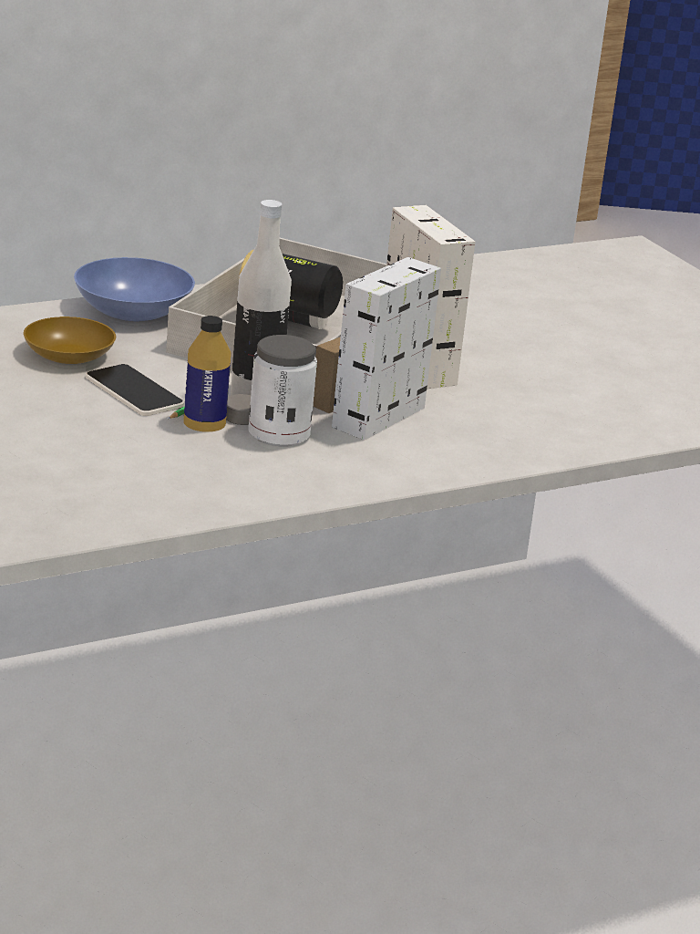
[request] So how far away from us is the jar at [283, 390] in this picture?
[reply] 3.00 m.
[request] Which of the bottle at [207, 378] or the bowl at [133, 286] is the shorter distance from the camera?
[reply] The bottle.
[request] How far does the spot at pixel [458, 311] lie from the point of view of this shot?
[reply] 3.23 m.
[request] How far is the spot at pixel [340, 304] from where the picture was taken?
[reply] 3.53 m.
